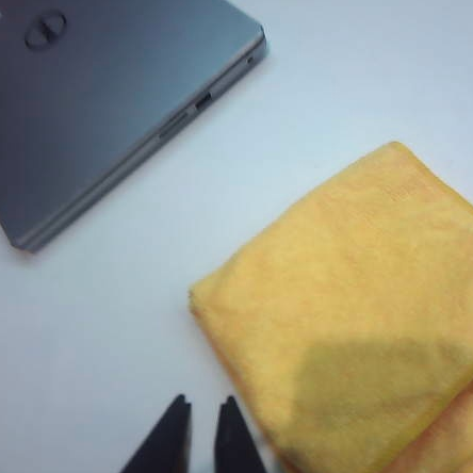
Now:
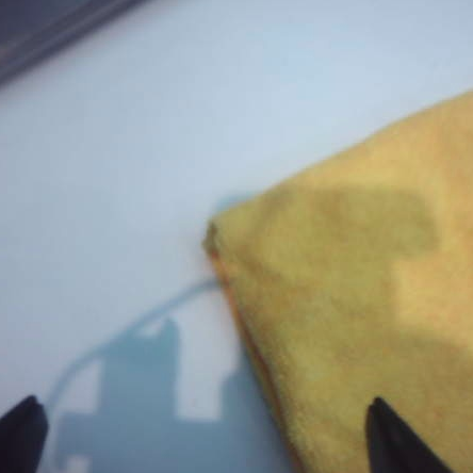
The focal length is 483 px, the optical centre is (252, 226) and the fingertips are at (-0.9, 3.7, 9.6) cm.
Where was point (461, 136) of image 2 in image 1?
[332, 203]
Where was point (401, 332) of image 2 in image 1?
[318, 331]
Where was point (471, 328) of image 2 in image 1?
[362, 317]
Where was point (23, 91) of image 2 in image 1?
[64, 241]
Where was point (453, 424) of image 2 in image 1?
[359, 381]
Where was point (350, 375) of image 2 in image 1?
[289, 365]
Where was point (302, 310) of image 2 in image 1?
[252, 329]
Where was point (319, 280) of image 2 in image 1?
[260, 308]
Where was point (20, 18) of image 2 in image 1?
[59, 196]
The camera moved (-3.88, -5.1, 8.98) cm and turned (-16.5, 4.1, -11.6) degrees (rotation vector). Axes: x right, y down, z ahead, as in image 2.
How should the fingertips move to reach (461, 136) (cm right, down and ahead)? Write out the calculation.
In image 1: (332, 203)
Lens distortion: small
With the camera's turn undone = (332, 203) rotated by (16.5, -4.1, 11.6) degrees = (318, 74)
Disparity in x = 318 - 461 = -143 px
Pixels from centre = 318 - 252 = 66 px
Depth = (focal length * move right - pixels from centre * move ahead) / disparity = (483 * (-3.88) - 66 * 8.98) / (-143) = (-1874.04 - 592.68) / (-143) = -2466.72 / (-143) = 17.2 cm
Right of the camera = (x - centre x) * depth / focal length = (461 - 252) * 17.2 / 483 = 7.4 cm
Down from the camera = (y - centre y) * depth / focal length = (136 - 226) * 17.2 / 483 = -3.2 cm
Offset = (right, down, depth) - fingertips = (7.4, -3.2, 17.2) - (-0.9, 3.7, 9.6) = (8.3, -6.9, 7.6) cm
Would closing now pinch that exact spot? no
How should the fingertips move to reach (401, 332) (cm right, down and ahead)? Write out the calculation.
In image 1: (318, 331)
Lens distortion: small
With the camera's turn undone = (318, 331) rotated by (16.5, -4.1, 11.6) degrees = (274, 198)
Disparity in y = 198 - 332 = -134 px
Pixels from centre = 198 - 226 = -28 px
Depth = (focal length * move down - pixels from centre * move ahead) / disparity = (483 * (-5.1) - (-28) * 8.98) / (-134) = (-2463.3 - (-251.44)) / (-134) = -2211.86 / (-134) = 16.5 cm
Right of the camera = (x - centre x) * depth / focal length = (401 - 252) * 16.5 / 483 = 5.1 cm
Down from the camera = (y - centre y) * depth / focal length = (332 - 226) * 16.5 / 483 = 3.6 cm
Offset = (right, down, depth) - fingertips = (5.1, 3.6, 16.5) - (-0.9, 3.7, 9.6) = (6.0, -0.1, 6.9) cm
Would closing now pinch that exact spot? no
